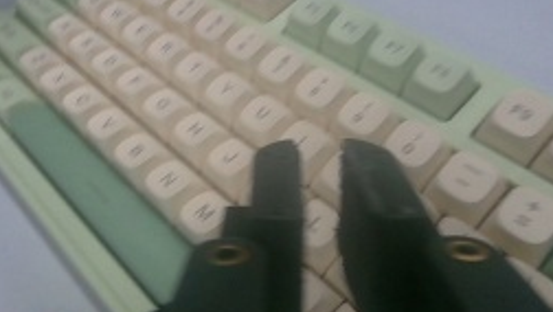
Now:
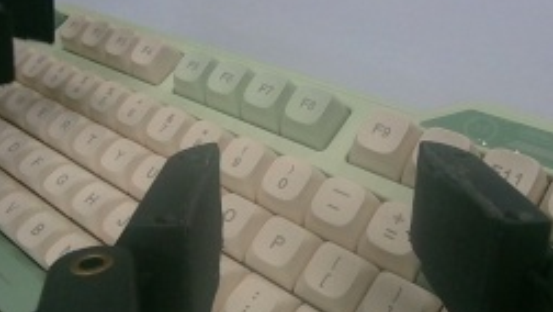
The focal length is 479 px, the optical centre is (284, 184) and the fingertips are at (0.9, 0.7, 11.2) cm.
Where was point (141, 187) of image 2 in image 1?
[252, 129]
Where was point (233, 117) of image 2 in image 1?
[348, 70]
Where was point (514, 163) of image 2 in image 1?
out of view
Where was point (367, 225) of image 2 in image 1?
[496, 206]
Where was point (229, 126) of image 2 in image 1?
[346, 79]
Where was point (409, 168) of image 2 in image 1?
[544, 156]
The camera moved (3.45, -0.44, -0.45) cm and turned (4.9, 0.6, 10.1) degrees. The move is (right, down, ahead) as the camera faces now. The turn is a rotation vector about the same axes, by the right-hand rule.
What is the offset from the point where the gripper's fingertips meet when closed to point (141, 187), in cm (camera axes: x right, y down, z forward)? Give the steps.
In image 1: (252, 129)
Lens distortion: small
Without the rotation = (252, 129) rotated by (-4.9, -0.6, -10.1) degrees = (242, 177)
Shift in x = 242 - 141 = 101 px
Pixels from centre = 242 - 284 = -42 px
Depth = (focal length * move right - pixels from centre * move ahead) / shift = (479 * 3.45 - (-42) * (-0.45)) / 101 = (1652.55 - 18.9) / 101 = 1633.65 / 101 = 16.2 cm
Right of the camera = (x - centre x) * depth / focal length = (141 - 284) * 16.2 / 479 = -4.8 cm
Down from the camera = (y - centre y) * depth / focal length = (187 - 184) * 16.2 / 479 = 0.1 cm
From the fingertips = (right, down, depth) - fingertips = (-4.8, 0.1, 16.2) - (0.9, 0.7, 11.2) = (-5.7, -0.6, 5.0) cm
Between the fingers? no
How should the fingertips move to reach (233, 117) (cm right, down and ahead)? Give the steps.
In image 1: (348, 70)
Lens distortion: small
Without the rotation = (348, 70) rotated by (-4.9, -0.6, -10.1) degrees = (325, 104)
Shift in x = 325 - 233 = 92 px
Pixels from centre = 325 - 284 = 41 px
Depth = (focal length * move right - pixels from centre * move ahead) / shift = (479 * 3.45 - 41 * (-0.45)) / 92 = (1652.55 - (-18.45)) / 92 = 1671 / 92 = 18.2 cm
Right of the camera = (x - centre x) * depth / focal length = (233 - 284) * 18.2 / 479 = -1.9 cm
Down from the camera = (y - centre y) * depth / focal length = (117 - 184) * 18.2 / 479 = -2.5 cm
From the fingertips = (right, down, depth) - fingertips = (-1.9, -2.5, 18.2) - (0.9, 0.7, 11.2) = (-2.8, -3.2, 7.0) cm
Between the fingers? no
